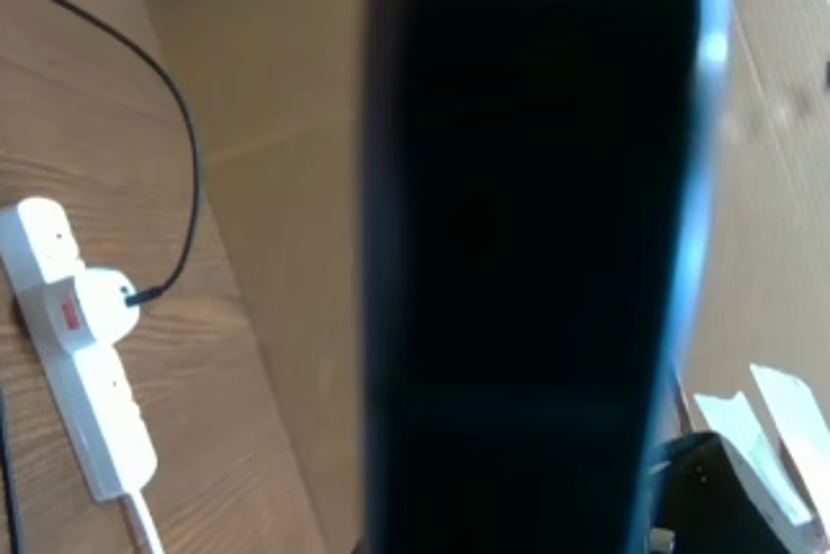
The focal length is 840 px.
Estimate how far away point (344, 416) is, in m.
0.99
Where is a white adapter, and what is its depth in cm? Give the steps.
Location: (70, 295)
Opposite edges: (39, 200), (146, 479)
Apparent size = √((146 − 39)² + (479 − 200)²) = 299 px
True size ≈ 20.2 cm
Distance from the camera = focal length × true size / apparent size = 840 × 20.2 / 299 = 56.7 cm
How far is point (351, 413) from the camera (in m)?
0.98
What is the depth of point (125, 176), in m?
0.77
